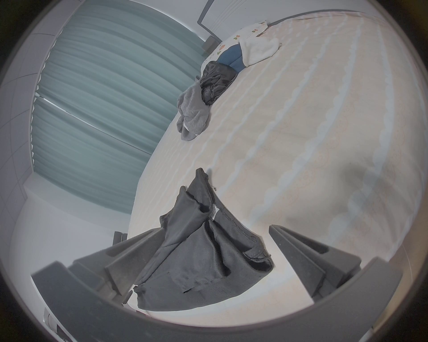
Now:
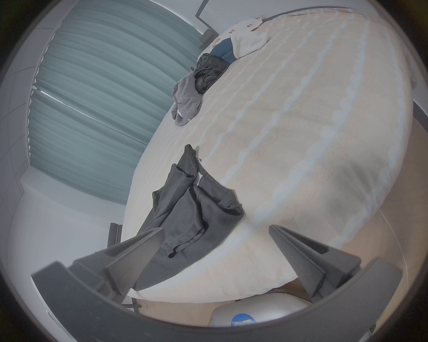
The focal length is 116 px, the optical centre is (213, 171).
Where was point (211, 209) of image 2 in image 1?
[234, 257]
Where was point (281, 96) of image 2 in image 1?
[312, 120]
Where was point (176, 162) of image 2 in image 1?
[186, 186]
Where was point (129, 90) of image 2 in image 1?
[132, 99]
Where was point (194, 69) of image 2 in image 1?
[200, 78]
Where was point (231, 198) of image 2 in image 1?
[259, 249]
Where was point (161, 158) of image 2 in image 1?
[167, 175]
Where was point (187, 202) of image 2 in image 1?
[203, 240]
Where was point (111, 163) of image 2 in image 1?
[115, 172]
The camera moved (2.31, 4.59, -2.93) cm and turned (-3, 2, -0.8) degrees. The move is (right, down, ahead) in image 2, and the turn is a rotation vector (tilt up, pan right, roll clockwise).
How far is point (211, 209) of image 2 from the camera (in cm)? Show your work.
Same point in image 1: (234, 257)
Lens distortion: too large to triangulate
Estimated depth ~ 15.8 cm
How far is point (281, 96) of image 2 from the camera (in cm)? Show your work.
Same point in image 1: (312, 120)
Lens distortion: too large to triangulate
Estimated depth ~ 15.0 cm
